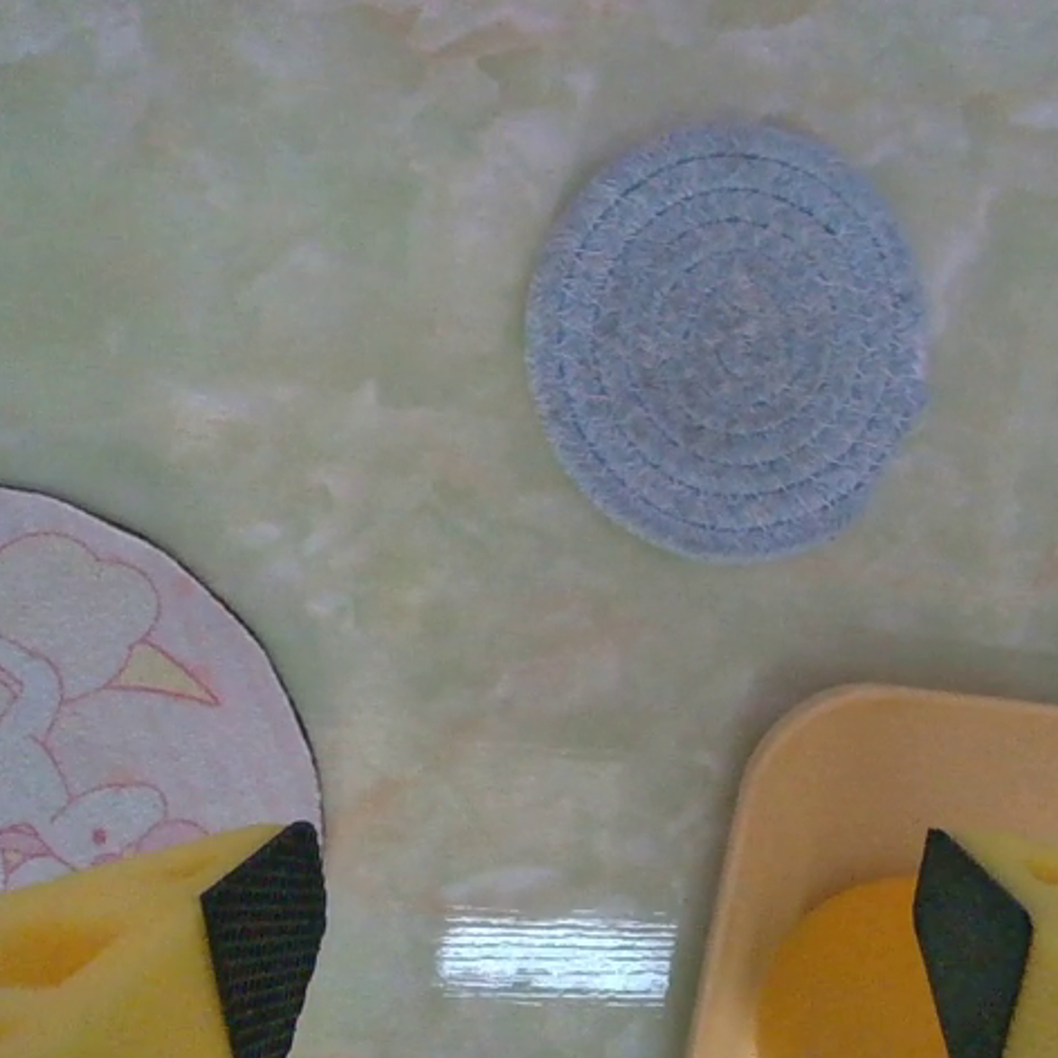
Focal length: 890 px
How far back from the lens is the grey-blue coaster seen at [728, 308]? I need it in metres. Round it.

about 0.22 metres

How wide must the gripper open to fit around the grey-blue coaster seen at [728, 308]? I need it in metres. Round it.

about 0.10 metres

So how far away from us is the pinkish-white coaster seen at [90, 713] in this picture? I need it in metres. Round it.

about 0.21 metres

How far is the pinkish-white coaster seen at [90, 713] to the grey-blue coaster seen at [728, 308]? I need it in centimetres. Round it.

about 19 centimetres

